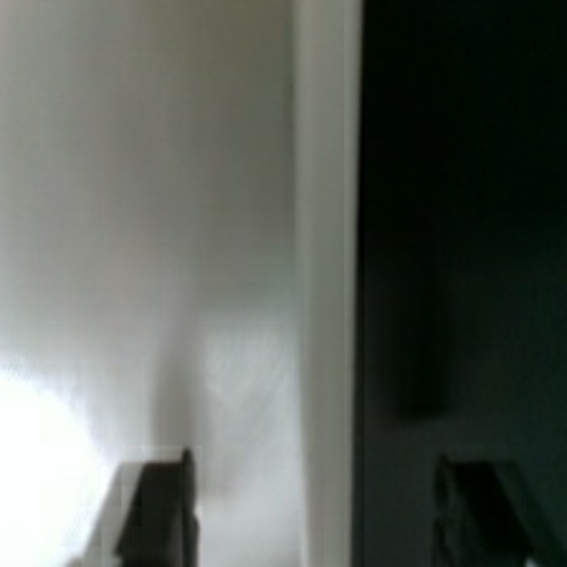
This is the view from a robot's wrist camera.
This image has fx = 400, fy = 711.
Depth estimate for point [378, 289], please. Measure in m. Leave out the unit.
0.096
From this vantage point, how far off is point [451, 264] (m)? Leave out the unit.
0.095
Can you tell if point [84, 487] is more than 0.25 meters away from the camera? Return a boolean.
false
Estimate the camera's range to point [256, 517]. Measure in m. Leave out the unit.
0.106
What is the direct line distance between point [451, 264] and point [378, 289] (m)? Leave out the unit.
0.018
Can you tell how far point [370, 315] is from the camera (m)? Leave out the unit.
0.097
What distance is point [456, 41] from the camera at (m)? Leave out the unit.
0.085
